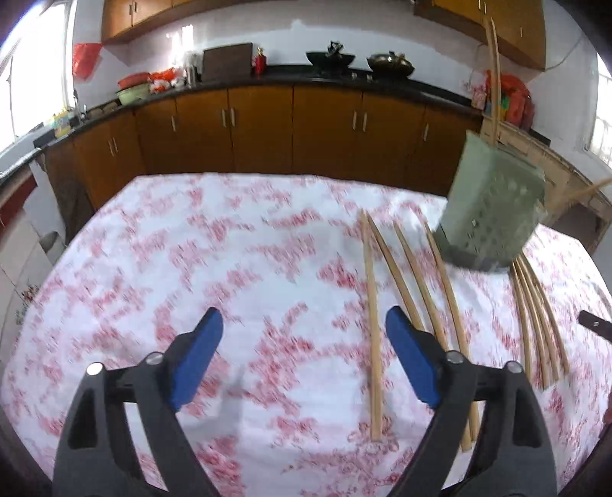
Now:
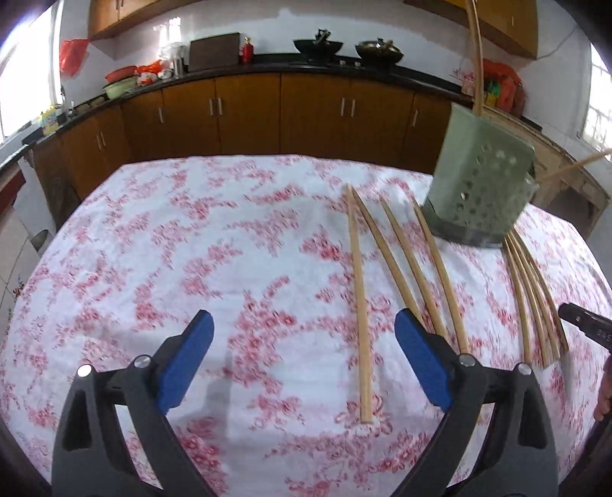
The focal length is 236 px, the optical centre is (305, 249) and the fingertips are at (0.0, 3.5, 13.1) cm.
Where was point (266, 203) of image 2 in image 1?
[283, 227]
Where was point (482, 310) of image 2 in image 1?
[487, 336]
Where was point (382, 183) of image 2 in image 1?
[395, 207]
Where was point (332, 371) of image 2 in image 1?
[346, 394]
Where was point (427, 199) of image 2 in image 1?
[439, 225]
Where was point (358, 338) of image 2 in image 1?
[371, 364]
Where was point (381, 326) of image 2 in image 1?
[392, 352]
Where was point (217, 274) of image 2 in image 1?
[236, 299]
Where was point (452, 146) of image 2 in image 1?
[466, 176]
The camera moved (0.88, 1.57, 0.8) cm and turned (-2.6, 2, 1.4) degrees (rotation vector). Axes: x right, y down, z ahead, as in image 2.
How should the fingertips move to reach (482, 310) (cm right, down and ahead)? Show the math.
Match in image 1: (487, 336)
Lens distortion: too large to triangulate
Depth ≈ 17.3 cm
Right of the camera ≈ 17.0 cm
Down from the camera ≈ 5.9 cm
From the fingertips = (right, down, depth) - fingertips = (17.0, 5.9, 17.3) - (0.0, 3.5, 13.1) = (17.0, 2.4, 4.2) cm
If I closed now, would that point be between the fingertips? no
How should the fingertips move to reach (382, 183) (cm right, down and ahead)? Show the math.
Match in image 1: (395, 207)
Lens distortion: too large to triangulate
Depth ≈ 31.6 cm
Right of the camera ≈ 11.0 cm
Down from the camera ≈ -9.5 cm
From the fingertips = (right, down, depth) - fingertips = (11.0, -9.5, 31.6) - (0.0, 3.5, 13.1) = (11.0, -13.0, 18.5) cm
If I closed now, would that point be between the fingertips? no
